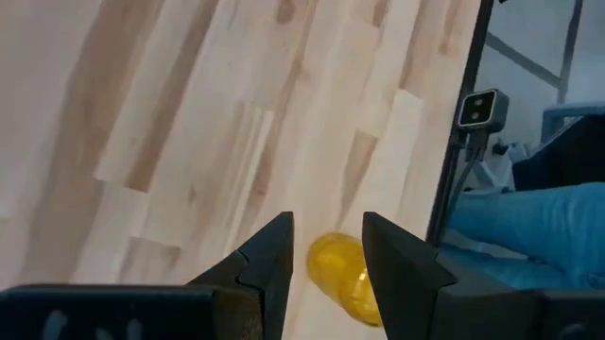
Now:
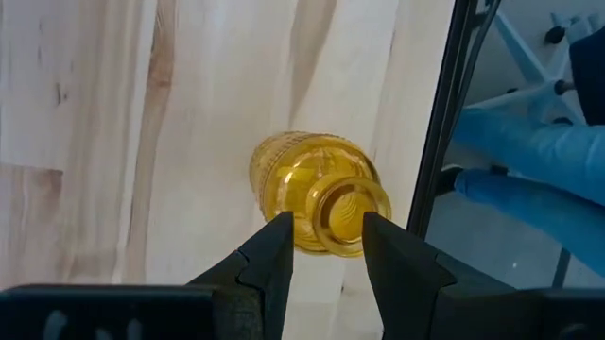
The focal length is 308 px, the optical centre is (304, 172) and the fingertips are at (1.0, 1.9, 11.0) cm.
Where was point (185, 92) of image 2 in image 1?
[274, 199]
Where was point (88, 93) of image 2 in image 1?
[210, 195]
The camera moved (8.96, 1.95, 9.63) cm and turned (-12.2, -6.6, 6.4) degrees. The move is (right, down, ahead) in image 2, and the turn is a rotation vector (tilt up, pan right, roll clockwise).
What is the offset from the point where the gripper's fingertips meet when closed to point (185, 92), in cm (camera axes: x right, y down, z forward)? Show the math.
Match in image 1: (274, 199)
Lens distortion: small
Corrected for the turn = (274, 199) rotated by (12.2, 6.6, -6.4) degrees = (309, 134)
Parallax in x = 309 − 185 = 124 px
Pixels from centre = 309 − 304 = 5 px
Depth = (focal length × move right − pixels from centre × move ahead) / parallax = (308 × 8.96 − 5 × 9.63) / 124 = (2759.68 − 48.15) / 124 = 2711.53 / 124 = 21.9 cm
Right of the camera = (x − centre x) × depth / focal length = (185 − 304) × 21.9 / 308 = -8.5 cm
Down from the camera = (y − centre y) × depth / focal length = (92 − 172) × 21.9 / 308 = -5.7 cm
Offset = (right, down, depth) − fingertips = (-8.5, -5.7, 21.9) − (1.0, 1.9, 11.0) = (-9.5, -7.6, 10.9) cm
Between the fingers? no
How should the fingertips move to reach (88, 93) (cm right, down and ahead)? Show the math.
Match in image 1: (210, 195)
Lens distortion: small
Corrected for the turn = (210, 195) rotated by (12.2, 6.6, -6.4) degrees = (247, 138)
Parallax in x = 247 − 88 = 159 px
Pixels from centre = 247 − 304 = -57 px
Depth = (focal length × move right − pixels from centre × move ahead) / parallax = (308 × 8.96 − (-57) × 9.63) / 159 = (2759.68 − (-548.91)) / 159 = 3308.59 / 159 = 20.8 cm
Right of the camera ≈ -14.8 cm
Down from the camera ≈ -5.5 cm
Offset = (right, down, depth) − fingertips = (-14.8, -5.5, 20.8) − (1.0, 1.9, 11.0) = (-15.8, -7.4, 9.8) cm
Between the fingers? no
